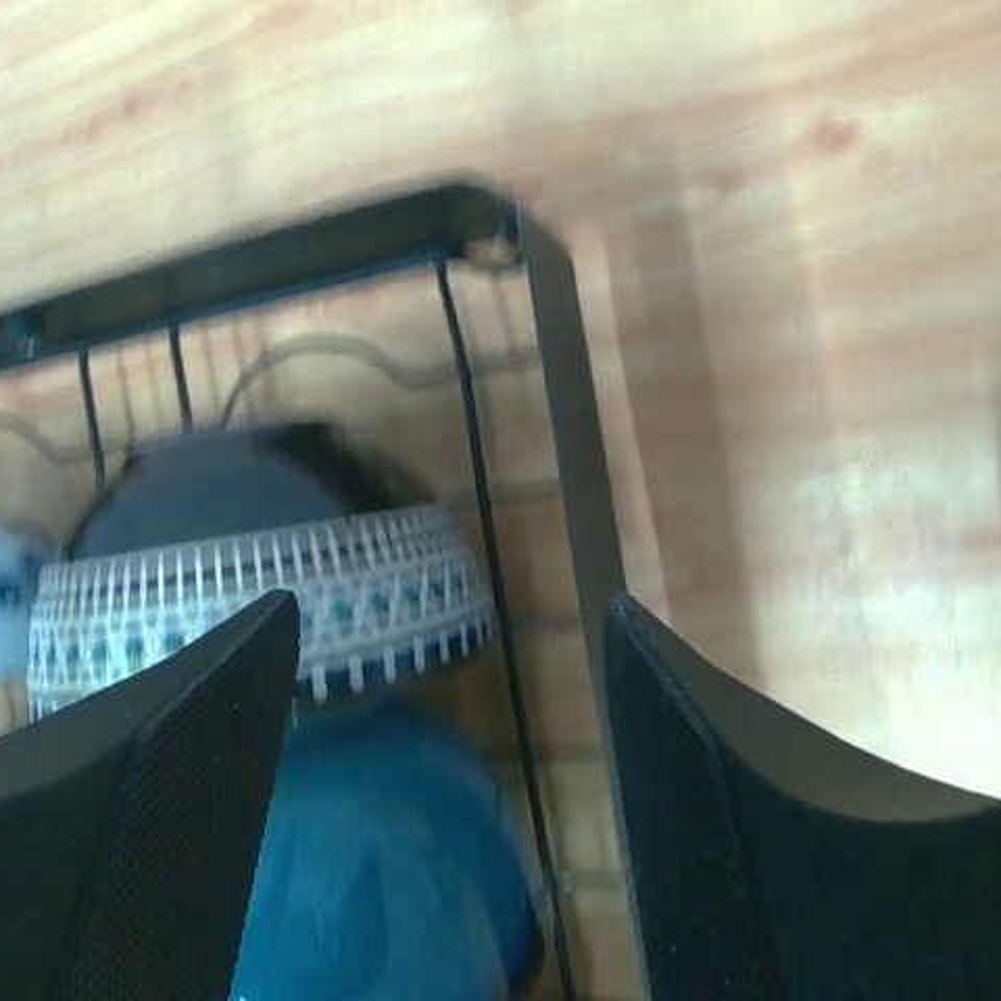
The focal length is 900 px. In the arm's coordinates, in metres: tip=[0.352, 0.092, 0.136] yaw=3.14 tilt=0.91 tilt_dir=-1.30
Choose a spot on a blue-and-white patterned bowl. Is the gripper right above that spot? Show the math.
Blue-and-white patterned bowl: at (378, 568)
Where the gripper would land: (593, 562)
Gap right in the image ~ -0.036 m
Gap up in the image ~ 0.003 m
Image right, in the arm's axes = (cos(yaw), sin(yaw)) = (cos(3.14), sin(3.14)) = (-1.000, 0.002)
Image up, in the arm's axes = (-sin(yaw), cos(yaw)) = (-0.002, -1.000)
Move = gap right * image right + gap up * image up = -0.036 * (-1.000, 0.002) + 0.003 * (-0.002, -1.000) = (0.036, -0.003) m
Target = tip + move = (0.352, 0.092) + (0.036, -0.003) = (0.388, 0.089) m
Length of the move = sqrt(0.036**2 + (-0.003)**2) = 0.036 m
Lined up (within 0.02 m)? 0.036 >= 0.02, so no
